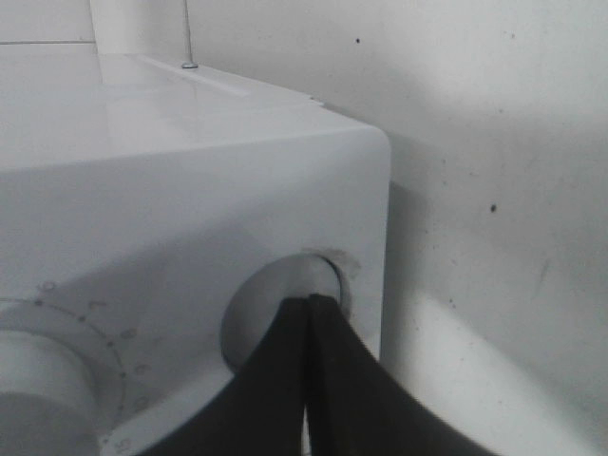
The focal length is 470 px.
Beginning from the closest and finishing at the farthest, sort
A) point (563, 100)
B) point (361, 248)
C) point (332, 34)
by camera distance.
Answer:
1. point (563, 100)
2. point (361, 248)
3. point (332, 34)

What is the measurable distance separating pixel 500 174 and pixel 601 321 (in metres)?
0.04

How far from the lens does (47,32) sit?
0.77 m

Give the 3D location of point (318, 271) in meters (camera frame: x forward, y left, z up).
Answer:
(0.116, -0.004, -0.015)

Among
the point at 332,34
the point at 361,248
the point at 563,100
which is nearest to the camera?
the point at 563,100

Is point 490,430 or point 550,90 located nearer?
point 550,90

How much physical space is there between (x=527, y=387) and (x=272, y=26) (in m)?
0.17

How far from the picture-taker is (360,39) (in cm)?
15.0

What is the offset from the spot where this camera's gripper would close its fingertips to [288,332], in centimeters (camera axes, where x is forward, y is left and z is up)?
(-2.5, 0.3, 0.6)

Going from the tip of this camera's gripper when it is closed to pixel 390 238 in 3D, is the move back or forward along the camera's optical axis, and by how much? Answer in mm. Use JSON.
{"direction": "forward", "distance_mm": 31}

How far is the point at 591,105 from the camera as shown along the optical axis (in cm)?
8.8

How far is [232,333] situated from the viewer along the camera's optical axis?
0.360 ft

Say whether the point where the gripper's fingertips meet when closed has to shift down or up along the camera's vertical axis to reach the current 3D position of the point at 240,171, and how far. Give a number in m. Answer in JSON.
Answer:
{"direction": "up", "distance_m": 0.039}

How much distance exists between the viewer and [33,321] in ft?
0.29

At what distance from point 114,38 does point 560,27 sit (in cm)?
66.4

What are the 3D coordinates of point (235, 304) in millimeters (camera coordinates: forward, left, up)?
(108, 16, -22)

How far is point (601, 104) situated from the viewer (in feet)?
0.28

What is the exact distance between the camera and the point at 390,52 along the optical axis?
0.14 metres

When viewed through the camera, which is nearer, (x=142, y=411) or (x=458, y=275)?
(x=142, y=411)

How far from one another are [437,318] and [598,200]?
0.198 feet

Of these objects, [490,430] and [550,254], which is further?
[490,430]

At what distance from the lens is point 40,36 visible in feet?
2.52

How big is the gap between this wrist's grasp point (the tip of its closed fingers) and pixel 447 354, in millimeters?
45

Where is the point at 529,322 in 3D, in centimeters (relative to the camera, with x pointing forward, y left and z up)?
(10.9, -5.1, -2.6)

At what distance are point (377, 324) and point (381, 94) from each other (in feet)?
0.22

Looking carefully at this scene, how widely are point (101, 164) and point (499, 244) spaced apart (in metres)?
0.09

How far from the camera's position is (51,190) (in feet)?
0.27
